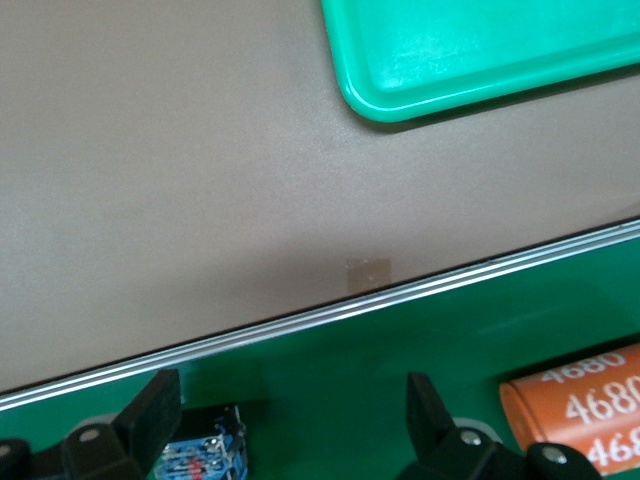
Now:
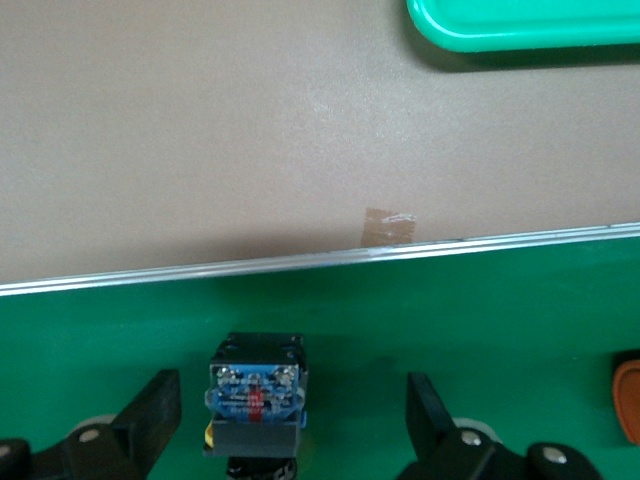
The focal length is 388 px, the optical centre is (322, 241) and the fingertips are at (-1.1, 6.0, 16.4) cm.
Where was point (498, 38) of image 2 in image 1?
[423, 105]
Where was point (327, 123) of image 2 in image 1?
[299, 195]
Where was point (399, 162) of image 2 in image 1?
[366, 216]
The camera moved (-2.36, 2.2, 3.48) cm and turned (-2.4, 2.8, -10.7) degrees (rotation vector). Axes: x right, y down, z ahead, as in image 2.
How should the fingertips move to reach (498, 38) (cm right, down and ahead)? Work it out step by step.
Match in image 1: (423, 105)
Lens distortion: small
Without the rotation = (423, 105) rotated by (2.4, -2.8, 10.7) degrees = (429, 108)
Parallax in y = 108 - 38 = 70 px
Pixels from centre = 108 - 241 = -133 px
Depth = (focal length * move down - pixels from centre * move ahead) / parallax = (388 * 2.2 - (-133) * 3.48) / 70 = (853.6 - (-462.84)) / 70 = 1316.44 / 70 = 18.8 cm
Right of the camera: about 8.7 cm
Down from the camera: about -9.9 cm
From the fingertips = (right, down, depth) - fingertips = (8.7, -9.9, 18.8) - (-1.1, 6.0, 16.4) = (9.8, -15.9, 2.4) cm
Between the fingers? no
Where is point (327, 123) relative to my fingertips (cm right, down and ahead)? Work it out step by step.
Match in image 1: (299, 195)
Lens distortion: small
Without the rotation = (299, 195) rotated by (2.4, -2.8, 10.7) degrees = (290, 173)
Parallax in y = 173 - 123 = 50 px
Pixels from centre = 173 - 241 = -68 px
Depth = (focal length * move down - pixels from centre * move ahead) / parallax = (388 * 2.2 - (-68) * 3.48) / 50 = (853.6 - (-236.64)) / 50 = 1090.24 / 50 = 21.8 cm
Right of the camera = (x - centre x) * depth / focal length = (327 - 322) * 21.8 / 388 = 0.3 cm
Down from the camera = (y - centre y) * depth / focal length = (123 - 241) * 21.8 / 388 = -6.6 cm
From the fingertips = (right, down, depth) - fingertips = (0.3, -6.6, 21.8) - (-1.1, 6.0, 16.4) = (1.4, -12.6, 5.4) cm
Between the fingers? no
